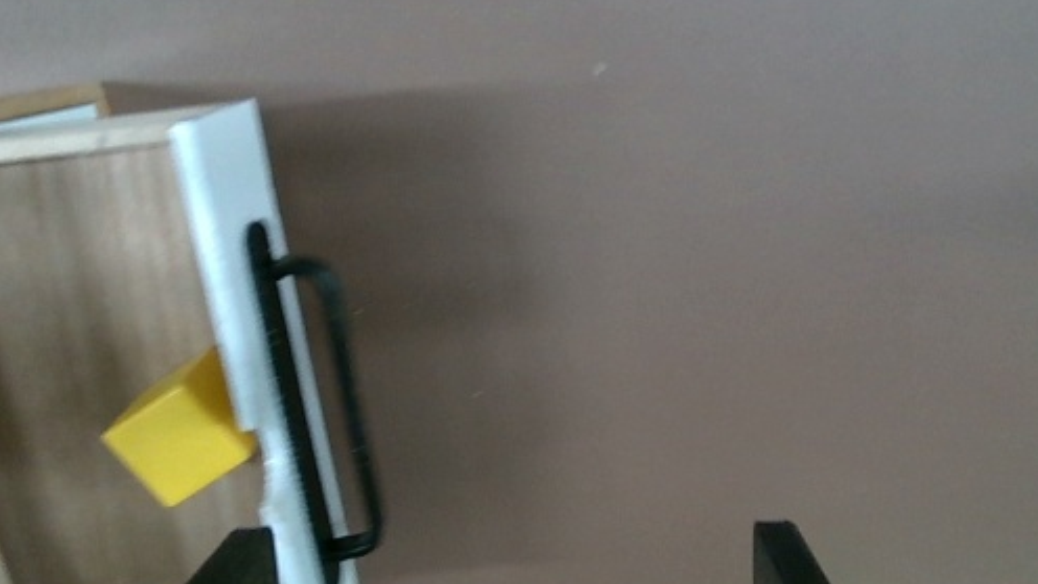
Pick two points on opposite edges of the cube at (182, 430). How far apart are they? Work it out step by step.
Real span: about 5.7 cm
Endpoints: (152, 385), (216, 481)
Span in the image = sqrt((216 - 152)^2 + (481 - 385)^2) = 115 px
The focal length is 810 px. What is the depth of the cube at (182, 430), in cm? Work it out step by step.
Distance from the camera = focal length * real span / span in the image = 810 * 5.7 / 115 = 40.1 cm
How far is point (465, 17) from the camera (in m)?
0.50
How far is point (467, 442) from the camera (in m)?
0.58
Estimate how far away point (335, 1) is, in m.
0.50
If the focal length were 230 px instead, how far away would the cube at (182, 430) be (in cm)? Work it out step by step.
Distance from the camera = focal length * real span / span in the image = 230 * 5.7 / 115 = 11.4 cm
